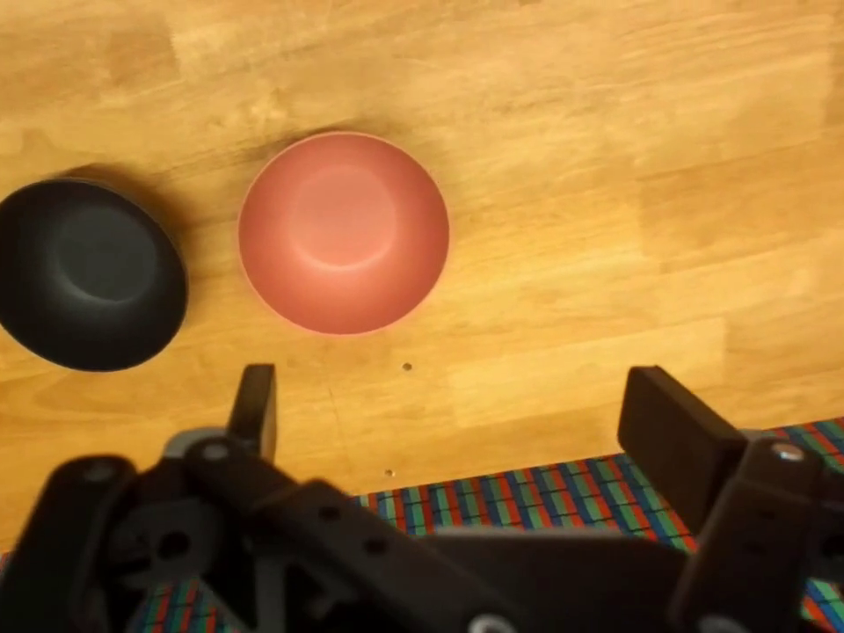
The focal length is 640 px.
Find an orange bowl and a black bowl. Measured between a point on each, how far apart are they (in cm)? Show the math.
Orange bowl: at (343, 216), depth ≈ 56.8 cm
Black bowl: at (81, 266), depth ≈ 58.9 cm
Difference in the image plane ≈ 24.2 cm
Depth difference = 58.9 - 56.8 = 2.1 cm
Distance = sqrt(difference in the image plane^2 + depth difference^2) = sqrt(24.2^2 + 2.1^2) = 24.3 cm
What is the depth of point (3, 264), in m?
0.543
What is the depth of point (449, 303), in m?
0.608
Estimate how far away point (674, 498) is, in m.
0.137
